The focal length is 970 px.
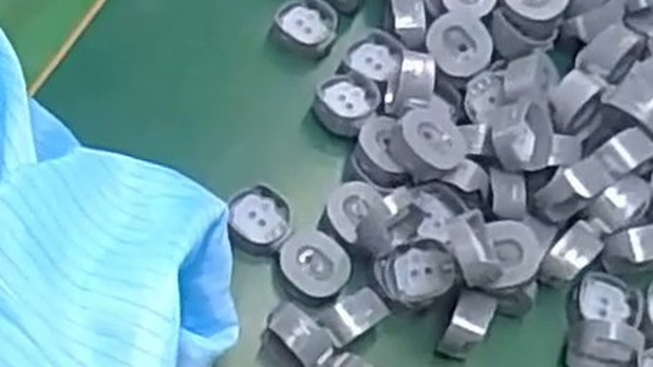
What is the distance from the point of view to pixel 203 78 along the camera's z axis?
436 mm

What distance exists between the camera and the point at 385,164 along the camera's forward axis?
0.408 m

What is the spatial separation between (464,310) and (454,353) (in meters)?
0.018

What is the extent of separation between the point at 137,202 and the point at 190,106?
119 millimetres

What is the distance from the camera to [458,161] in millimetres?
402

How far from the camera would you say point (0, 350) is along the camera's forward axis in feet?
0.917

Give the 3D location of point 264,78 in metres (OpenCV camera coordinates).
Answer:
(-0.028, -0.048, 0.440)

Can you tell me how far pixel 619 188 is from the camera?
1.330 ft

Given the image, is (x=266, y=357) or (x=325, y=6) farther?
(x=325, y=6)

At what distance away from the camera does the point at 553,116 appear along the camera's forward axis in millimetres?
418

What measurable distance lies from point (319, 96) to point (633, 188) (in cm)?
13.2

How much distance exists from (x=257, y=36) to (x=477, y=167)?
0.119 m

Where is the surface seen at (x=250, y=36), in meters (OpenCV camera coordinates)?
(-0.035, -0.069, 0.449)

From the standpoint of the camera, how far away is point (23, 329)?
28.4 cm

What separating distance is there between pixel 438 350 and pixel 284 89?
0.435ft

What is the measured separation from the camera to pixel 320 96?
0.425 meters

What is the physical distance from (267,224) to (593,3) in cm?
17.9

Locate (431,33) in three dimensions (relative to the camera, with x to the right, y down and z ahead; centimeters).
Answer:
(4.5, -6.5, 42.6)

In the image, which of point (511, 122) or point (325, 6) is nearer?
point (511, 122)

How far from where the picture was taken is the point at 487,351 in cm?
40.3
